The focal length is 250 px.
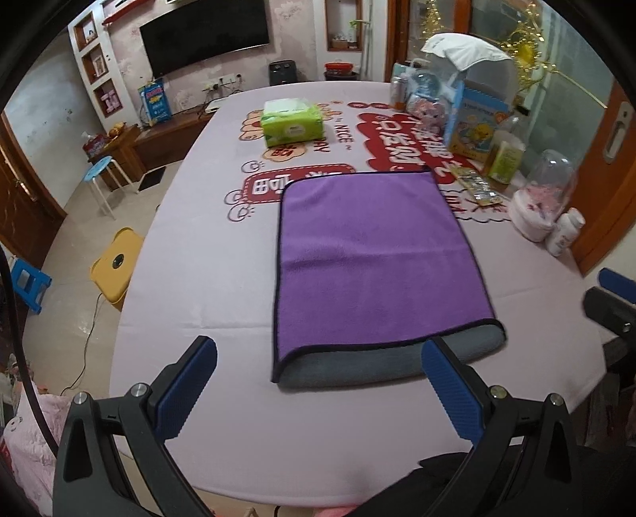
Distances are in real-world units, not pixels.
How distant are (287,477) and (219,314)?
0.721 feet

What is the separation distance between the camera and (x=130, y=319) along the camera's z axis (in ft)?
0.974

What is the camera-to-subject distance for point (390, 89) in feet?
1.796

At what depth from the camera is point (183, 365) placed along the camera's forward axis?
8.0cm

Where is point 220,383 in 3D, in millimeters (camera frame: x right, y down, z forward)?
(-114, 134, 251)

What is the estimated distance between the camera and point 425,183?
0.402 metres

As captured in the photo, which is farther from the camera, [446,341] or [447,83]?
[447,83]

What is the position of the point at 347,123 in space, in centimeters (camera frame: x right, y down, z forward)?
(7.8, -37.1, 54.1)

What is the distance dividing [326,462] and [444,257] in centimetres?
30.6

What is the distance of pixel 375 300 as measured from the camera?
0.294 meters

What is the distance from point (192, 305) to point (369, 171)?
38.2 centimetres

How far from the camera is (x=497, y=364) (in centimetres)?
23.7

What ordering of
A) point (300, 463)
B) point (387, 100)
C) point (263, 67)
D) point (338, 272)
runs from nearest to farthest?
point (300, 463) < point (338, 272) < point (387, 100) < point (263, 67)

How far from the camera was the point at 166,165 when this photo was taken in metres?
1.861

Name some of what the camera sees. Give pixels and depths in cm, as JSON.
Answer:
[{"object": "purple towel", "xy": [370, 259], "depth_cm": 32.4}, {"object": "pale pink tablecloth", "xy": [207, 278], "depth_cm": 32.7}, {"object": "green tissue pack", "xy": [292, 123], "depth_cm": 45.3}]

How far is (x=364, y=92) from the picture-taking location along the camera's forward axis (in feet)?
2.257

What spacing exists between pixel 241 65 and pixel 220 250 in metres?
2.128

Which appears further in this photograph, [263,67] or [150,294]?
[263,67]
